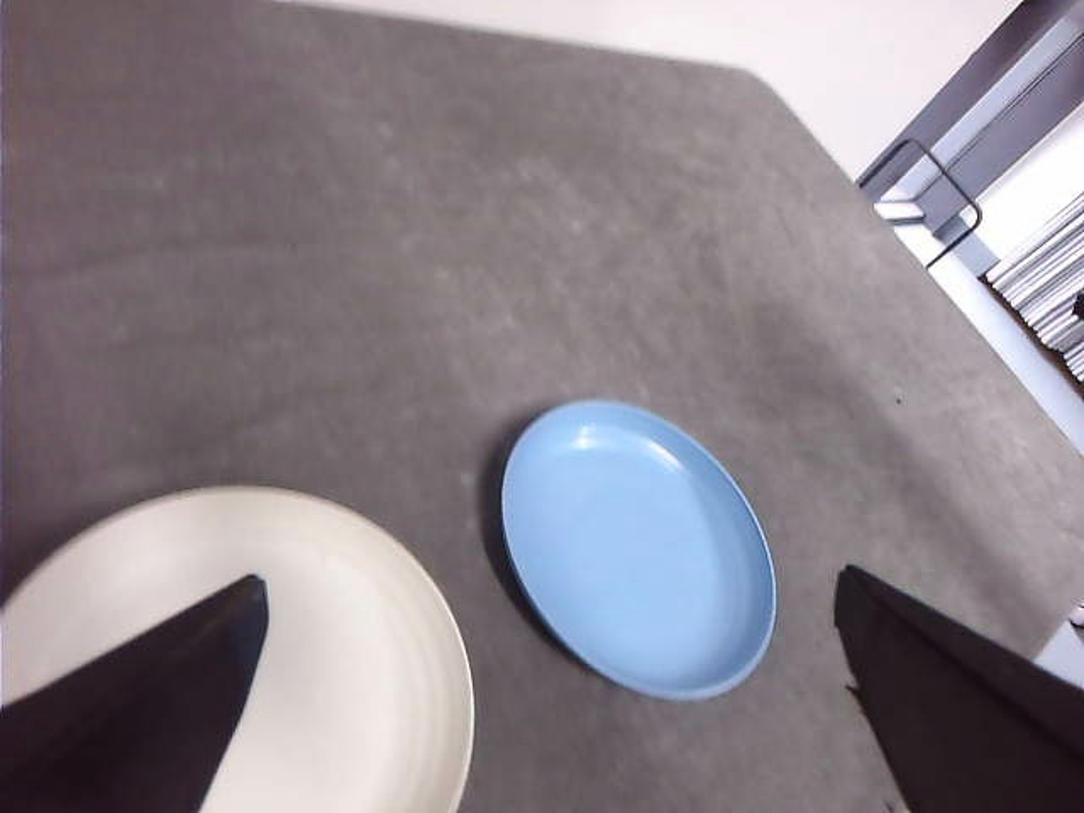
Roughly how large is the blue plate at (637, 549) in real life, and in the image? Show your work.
Physical size ≈ 19.9 cm
Edges: (524, 435), (755, 666)
Apparent size = sqrt((755 - 524)^2 + (666 - 435)^2) = 327 px
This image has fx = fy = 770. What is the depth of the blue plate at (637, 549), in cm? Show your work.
Distance from the camera = focal length * physical size / apparent size = 770 * 19.9 / 327 = 46.9 cm
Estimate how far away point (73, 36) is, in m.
0.527
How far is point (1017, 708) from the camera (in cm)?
8.0
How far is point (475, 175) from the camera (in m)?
0.657
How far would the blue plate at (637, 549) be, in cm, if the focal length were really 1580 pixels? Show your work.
Distance from the camera = focal length * physical size / apparent size = 1580 * 19.9 / 327 = 96.2 cm
